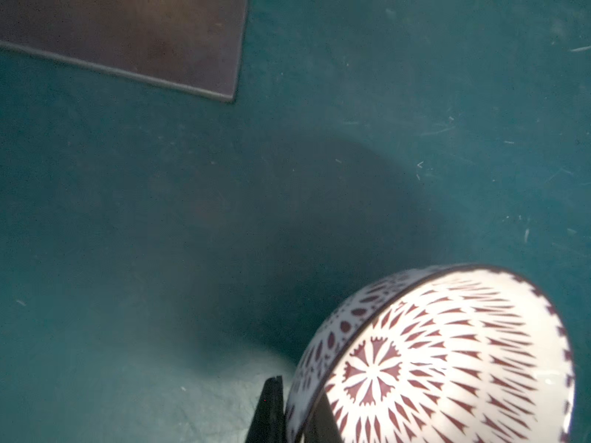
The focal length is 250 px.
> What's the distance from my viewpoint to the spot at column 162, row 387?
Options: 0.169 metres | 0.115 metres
0.115 metres
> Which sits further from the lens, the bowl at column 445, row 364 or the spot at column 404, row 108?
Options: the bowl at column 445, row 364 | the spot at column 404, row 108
the spot at column 404, row 108
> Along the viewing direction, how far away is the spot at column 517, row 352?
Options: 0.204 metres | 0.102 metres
0.102 metres
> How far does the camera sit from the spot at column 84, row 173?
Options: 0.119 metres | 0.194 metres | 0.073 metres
0.119 metres
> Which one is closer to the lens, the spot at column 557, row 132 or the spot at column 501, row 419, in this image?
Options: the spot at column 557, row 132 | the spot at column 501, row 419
the spot at column 501, row 419
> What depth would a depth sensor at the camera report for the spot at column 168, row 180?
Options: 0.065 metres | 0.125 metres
0.125 metres
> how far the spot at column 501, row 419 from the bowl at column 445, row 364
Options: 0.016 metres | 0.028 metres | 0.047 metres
0.028 metres
